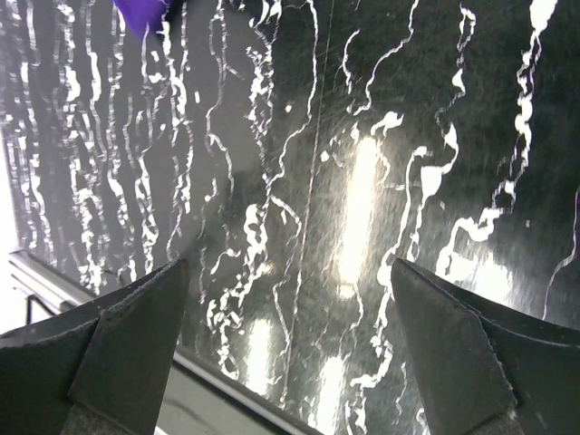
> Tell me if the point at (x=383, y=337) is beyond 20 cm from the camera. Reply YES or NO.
YES
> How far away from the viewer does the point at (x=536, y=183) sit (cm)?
Approximately 20.2 cm.
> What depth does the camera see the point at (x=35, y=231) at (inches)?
It's roughly 23.3 in from the lens.
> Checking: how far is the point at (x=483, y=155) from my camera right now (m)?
I'd estimate 0.214 m.
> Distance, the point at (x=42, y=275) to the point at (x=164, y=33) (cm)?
Straight line: 50.0 cm.
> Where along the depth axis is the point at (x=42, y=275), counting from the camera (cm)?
I'd estimate 61.1 cm.
